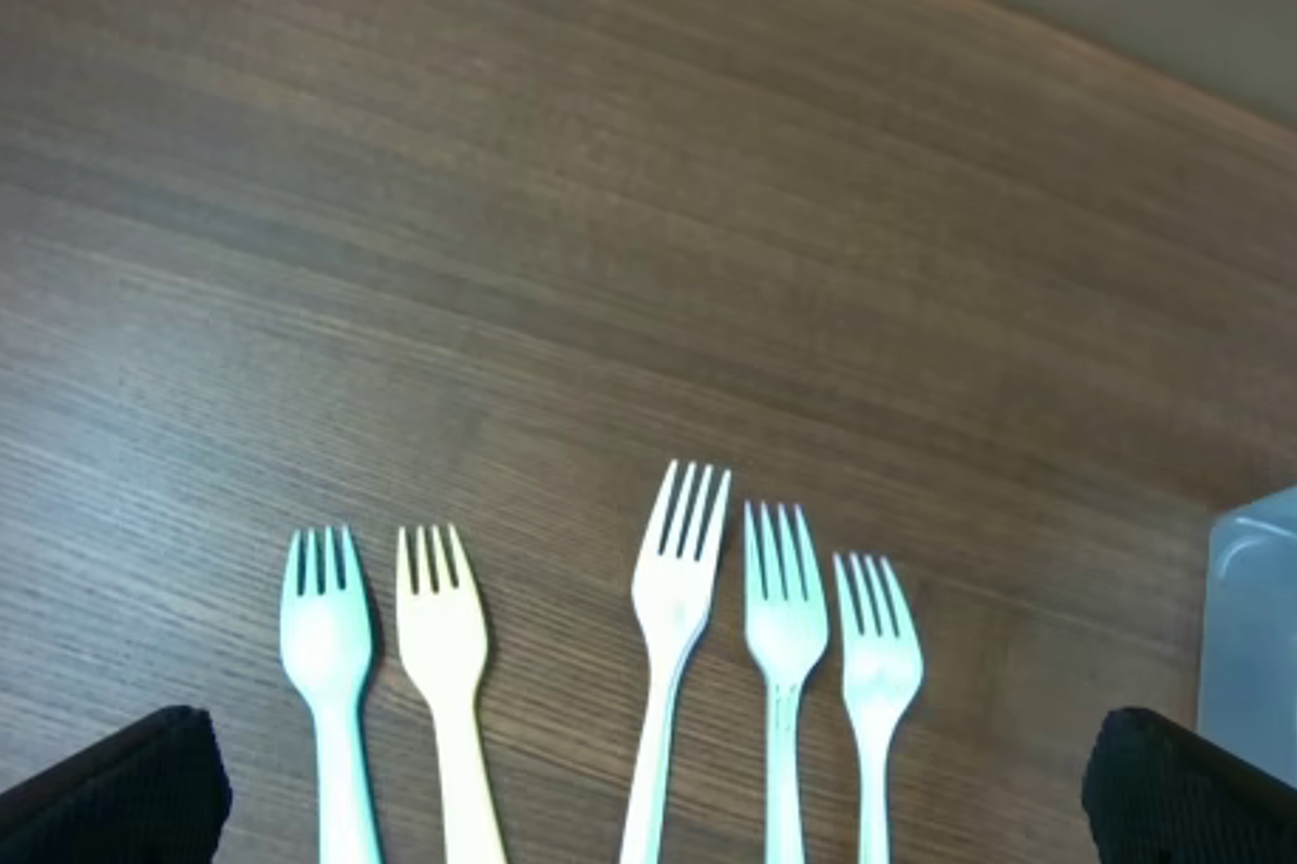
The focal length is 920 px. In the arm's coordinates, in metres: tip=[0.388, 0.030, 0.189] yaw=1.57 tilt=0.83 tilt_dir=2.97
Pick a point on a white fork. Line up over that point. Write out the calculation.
White fork: pixel (678, 562)
Where the gripper would land: (534, 764)
Offset right in the picture ≈ 0.044 m
Offset up in the picture ≈ 0.064 m
Picture right, in the arm's axes = (cos(yaw), sin(yaw)) = (cos(1.57), sin(1.57)) = (0.001, 1.000)
Picture up, in the arm's axes = (-sin(yaw), cos(yaw)) = (-1.000, 0.001)
Move = offset right * picture right + offset up * picture up = 0.044 * (0.001, 1.000) + 0.064 * (-1.000, 0.001) = (-0.064, 0.044) m
New position = tip + move = (0.388, 0.030) + (-0.064, 0.044) = (0.324, 0.074) m
Distance to move = sqrt((-0.064)^2 + 0.044^2) = 0.078 m
Already lined up (within 0.02 m)? 0.078 >= 0.02, so no
